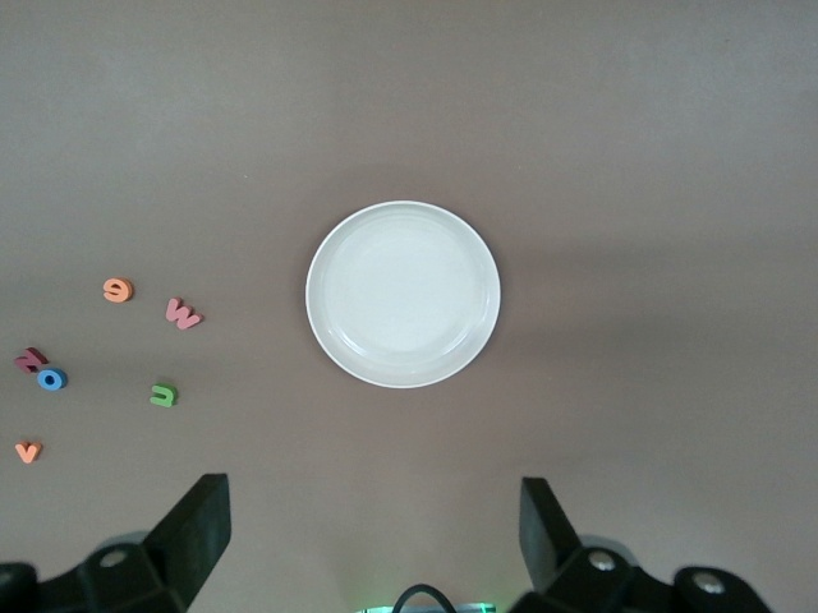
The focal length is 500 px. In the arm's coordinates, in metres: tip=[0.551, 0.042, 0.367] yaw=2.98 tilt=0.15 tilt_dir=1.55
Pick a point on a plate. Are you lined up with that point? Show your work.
Plate: at (401, 280)
Going straight down, the gripper lands at: (390, 272)
Gap right in the picture ≈ 0.013 m
Gap up in the picture ≈ -0.009 m
Picture right, in the arm's axes = (cos(yaw), sin(yaw)) = (cos(2.98), sin(2.98)) = (-0.987, 0.161)
Picture up, in the arm's axes = (-sin(yaw), cos(yaw)) = (-0.161, -0.987)
Move = gap right × picture right + gap up × picture up = 0.013 × (-0.987, 0.161) + (-0.009) × (-0.161, -0.987) = (-0.011, 0.011) m
Target = tip + move = (0.551, 0.042) + (-0.011, 0.011) = (0.540, 0.053) m
Length of the move = √((-0.011)² + 0.011²) = 0.016 m
Lined up (within 0.02 m)? 0.016 < 0.02, so yes
